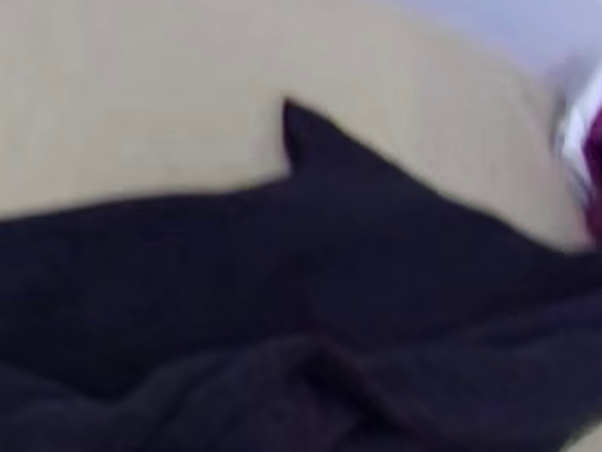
The depth of the point at x=387, y=143 is 453 millimetres.
The point at x=310, y=44 lies at roughly 457 millimetres from the camera.
The estimated depth of the point at x=123, y=0 from the camera is 372 millimetres.
The point at x=324, y=247 appears at a camera distance of 343 millimetres.
Going straight from the point at x=387, y=143 to the point at x=492, y=273 covers 111 millimetres.
Taking depth into account, the point at x=123, y=0 and the point at x=91, y=364 are 223 millimetres apart.
The distance between the camera and the point at x=273, y=279 comes out to 318 millimetres.
